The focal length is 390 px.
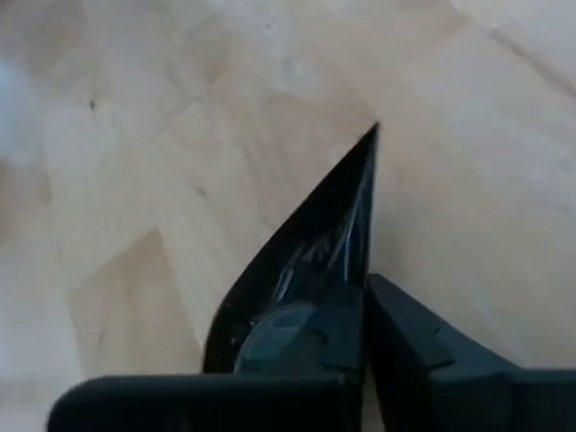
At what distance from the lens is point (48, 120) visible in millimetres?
213

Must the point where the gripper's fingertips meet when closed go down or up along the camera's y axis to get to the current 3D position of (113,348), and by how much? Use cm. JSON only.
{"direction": "down", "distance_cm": 2.7}

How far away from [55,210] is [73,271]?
0.118 ft

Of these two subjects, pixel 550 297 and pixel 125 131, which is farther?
pixel 125 131

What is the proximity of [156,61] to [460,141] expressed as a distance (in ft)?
0.49

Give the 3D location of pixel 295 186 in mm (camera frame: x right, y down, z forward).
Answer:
(3, -10, 134)

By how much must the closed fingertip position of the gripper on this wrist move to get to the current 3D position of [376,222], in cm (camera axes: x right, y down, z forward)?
(0.7, -1.8, 0.9)

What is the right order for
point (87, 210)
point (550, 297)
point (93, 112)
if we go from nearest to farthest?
point (550, 297) → point (87, 210) → point (93, 112)

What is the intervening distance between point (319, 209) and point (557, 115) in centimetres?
7.3

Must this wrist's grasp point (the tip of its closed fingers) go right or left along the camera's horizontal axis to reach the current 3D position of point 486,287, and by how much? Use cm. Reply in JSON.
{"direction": "right", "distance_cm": 3.2}

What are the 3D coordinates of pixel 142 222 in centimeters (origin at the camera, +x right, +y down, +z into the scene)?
(-5.7, 0.3, 15.8)

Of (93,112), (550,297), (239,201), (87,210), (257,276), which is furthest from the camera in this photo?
(93,112)

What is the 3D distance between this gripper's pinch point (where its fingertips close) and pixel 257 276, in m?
0.03

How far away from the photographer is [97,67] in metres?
0.21

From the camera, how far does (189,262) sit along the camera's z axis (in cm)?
14.1

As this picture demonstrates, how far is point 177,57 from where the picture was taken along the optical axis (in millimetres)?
188

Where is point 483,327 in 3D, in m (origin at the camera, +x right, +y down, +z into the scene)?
(0.050, 0.028, 0.094)

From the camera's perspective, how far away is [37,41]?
0.25 m

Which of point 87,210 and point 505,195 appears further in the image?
point 87,210

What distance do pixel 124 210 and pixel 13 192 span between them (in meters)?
0.08

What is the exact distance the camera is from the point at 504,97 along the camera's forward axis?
0.11m

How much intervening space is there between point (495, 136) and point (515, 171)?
1.3 centimetres

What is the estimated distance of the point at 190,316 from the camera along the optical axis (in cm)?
13.3

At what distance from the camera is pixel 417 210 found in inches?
4.43

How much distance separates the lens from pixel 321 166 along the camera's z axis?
132 millimetres

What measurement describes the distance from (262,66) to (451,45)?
0.244 ft
